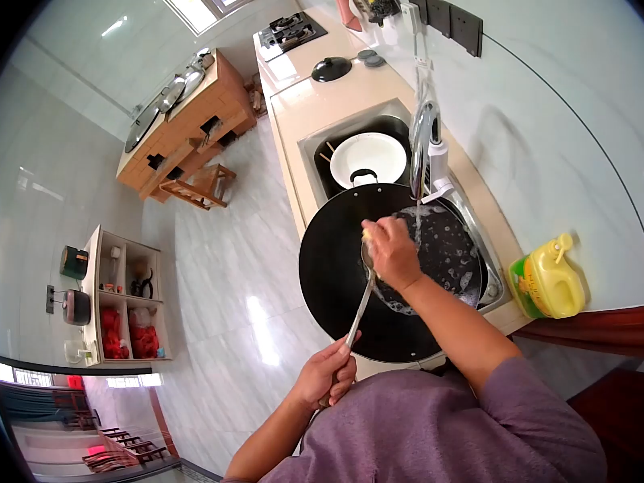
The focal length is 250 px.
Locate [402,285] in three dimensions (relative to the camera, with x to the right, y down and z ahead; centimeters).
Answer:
(14.7, 8.0, 43.2)

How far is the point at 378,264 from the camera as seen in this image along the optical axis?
460mm

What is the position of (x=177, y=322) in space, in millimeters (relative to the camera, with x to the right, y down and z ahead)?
(-1316, 713, 1880)

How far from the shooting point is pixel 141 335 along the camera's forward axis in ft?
5.557

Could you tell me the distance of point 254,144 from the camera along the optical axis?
6.663 feet

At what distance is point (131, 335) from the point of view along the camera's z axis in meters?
1.726

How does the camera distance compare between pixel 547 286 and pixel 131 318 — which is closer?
pixel 547 286

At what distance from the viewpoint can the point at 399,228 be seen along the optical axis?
453 millimetres

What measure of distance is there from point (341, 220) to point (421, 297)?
11.32 inches

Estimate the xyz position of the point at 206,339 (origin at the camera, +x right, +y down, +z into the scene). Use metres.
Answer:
(-0.944, 0.777, 1.738)

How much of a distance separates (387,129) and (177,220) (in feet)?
7.051

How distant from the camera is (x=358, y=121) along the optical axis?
770 millimetres

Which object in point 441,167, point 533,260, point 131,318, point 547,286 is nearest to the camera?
point 547,286

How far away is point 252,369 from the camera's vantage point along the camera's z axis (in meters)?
1.431

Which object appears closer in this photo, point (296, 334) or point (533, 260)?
point (533, 260)

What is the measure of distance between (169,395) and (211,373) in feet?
2.506

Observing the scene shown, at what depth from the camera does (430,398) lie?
0.264 meters

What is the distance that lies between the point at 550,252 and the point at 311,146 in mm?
762

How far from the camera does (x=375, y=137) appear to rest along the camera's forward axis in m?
0.807

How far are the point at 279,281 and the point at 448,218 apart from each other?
108.7 centimetres

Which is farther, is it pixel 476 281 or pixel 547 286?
pixel 476 281

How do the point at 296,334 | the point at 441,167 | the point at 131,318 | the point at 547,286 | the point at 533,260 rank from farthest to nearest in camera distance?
the point at 131,318 > the point at 296,334 > the point at 441,167 > the point at 533,260 > the point at 547,286

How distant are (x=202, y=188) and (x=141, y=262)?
922mm
